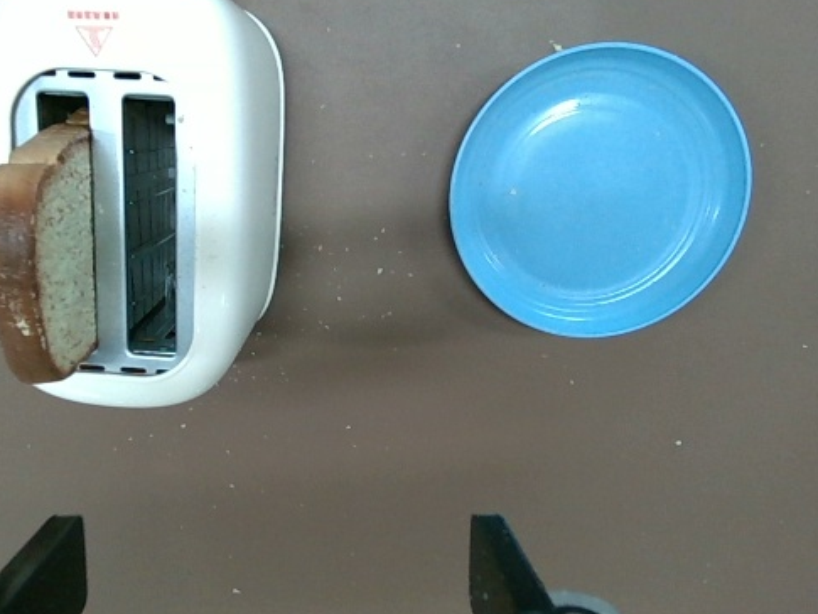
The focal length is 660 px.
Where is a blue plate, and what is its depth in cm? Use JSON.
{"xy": [602, 177], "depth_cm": 45.2}
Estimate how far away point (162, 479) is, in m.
0.533
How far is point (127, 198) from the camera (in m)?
0.323
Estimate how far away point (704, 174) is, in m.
0.442
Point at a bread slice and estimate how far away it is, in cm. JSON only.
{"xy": [39, 206], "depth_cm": 25.3}
